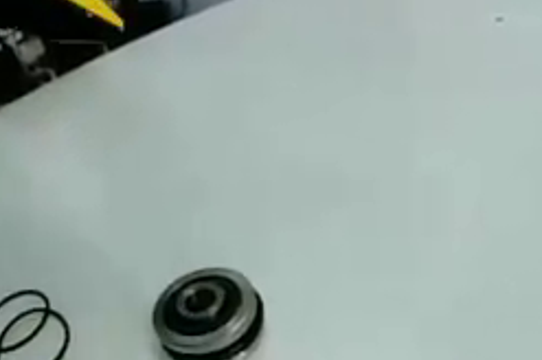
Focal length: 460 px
In this image, the depth of the wheel seen at (209,312) is roughly 17cm.
The true width of the wheel seen at (209,312) is 4cm.
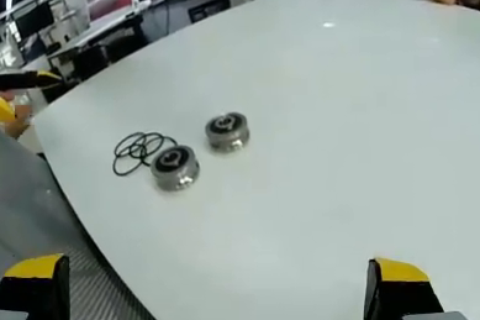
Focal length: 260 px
In this image, the depth of the metal wheel seen at (227,132) is roughly 24cm.
The true width of the metal wheel seen at (227,132) is 4cm.
